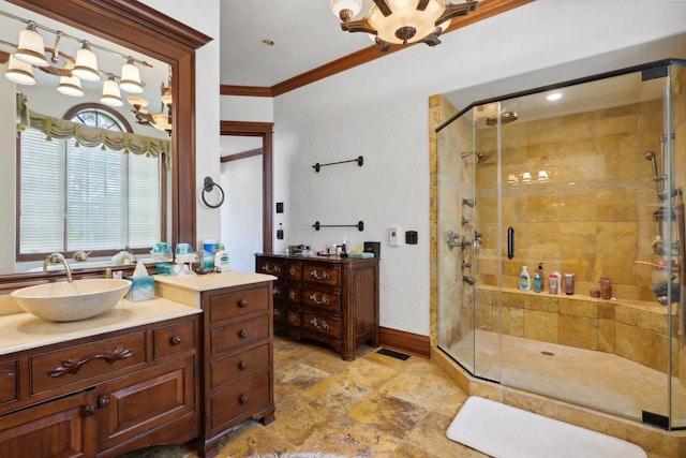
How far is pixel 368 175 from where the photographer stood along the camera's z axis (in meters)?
3.15

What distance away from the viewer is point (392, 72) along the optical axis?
298 cm

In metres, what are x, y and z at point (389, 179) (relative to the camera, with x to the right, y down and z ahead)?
(0.44, -0.46, 3.02)

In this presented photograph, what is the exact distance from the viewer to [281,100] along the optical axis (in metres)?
3.84

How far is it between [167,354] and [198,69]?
71.2 inches

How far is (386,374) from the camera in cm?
247

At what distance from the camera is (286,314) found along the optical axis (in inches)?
125

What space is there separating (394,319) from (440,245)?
2.67 ft

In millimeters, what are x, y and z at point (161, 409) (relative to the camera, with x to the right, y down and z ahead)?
(-821, 813, 1452)

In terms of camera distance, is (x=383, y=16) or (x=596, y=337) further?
(x=596, y=337)

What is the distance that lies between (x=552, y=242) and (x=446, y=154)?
61.9 inches

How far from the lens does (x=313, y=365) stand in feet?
8.69

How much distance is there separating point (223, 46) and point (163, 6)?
3.69ft

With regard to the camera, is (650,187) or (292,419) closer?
(292,419)

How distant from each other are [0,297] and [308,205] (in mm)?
2542

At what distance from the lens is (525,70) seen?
2338mm

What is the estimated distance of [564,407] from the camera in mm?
1852

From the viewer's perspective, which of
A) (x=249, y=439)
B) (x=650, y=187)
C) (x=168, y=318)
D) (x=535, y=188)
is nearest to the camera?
(x=168, y=318)

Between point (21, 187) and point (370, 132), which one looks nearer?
point (21, 187)

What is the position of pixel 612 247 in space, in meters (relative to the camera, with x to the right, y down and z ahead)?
(2.47, 0.17, 2.95)

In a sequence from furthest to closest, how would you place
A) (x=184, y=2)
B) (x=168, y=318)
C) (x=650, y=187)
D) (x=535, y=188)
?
(x=535, y=188) → (x=650, y=187) → (x=184, y=2) → (x=168, y=318)

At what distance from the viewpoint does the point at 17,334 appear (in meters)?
1.19

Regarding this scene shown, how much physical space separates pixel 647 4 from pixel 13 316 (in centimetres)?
381
